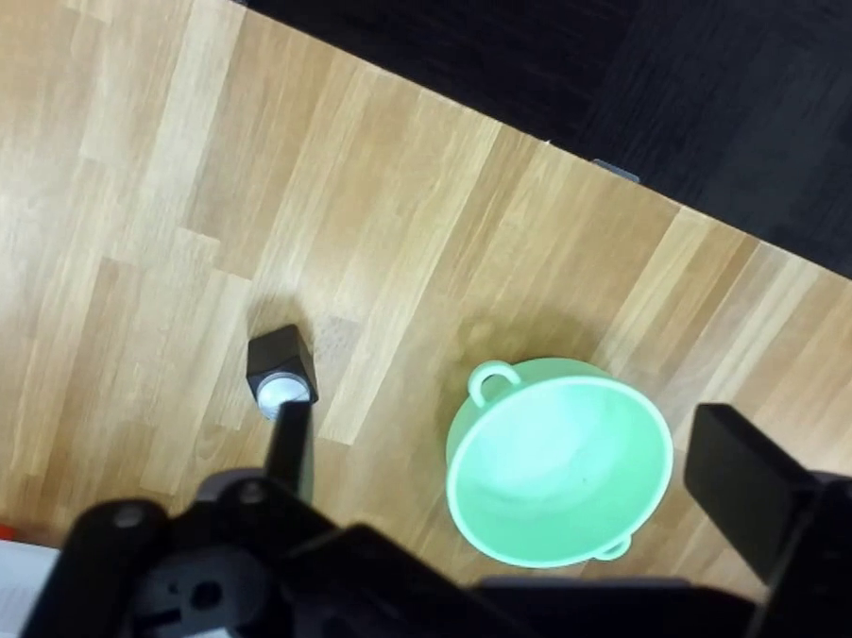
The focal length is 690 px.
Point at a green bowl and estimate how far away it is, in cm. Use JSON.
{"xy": [558, 435], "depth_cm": 52.3}
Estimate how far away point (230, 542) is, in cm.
10.8
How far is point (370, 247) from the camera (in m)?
0.451
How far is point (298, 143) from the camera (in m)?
0.418
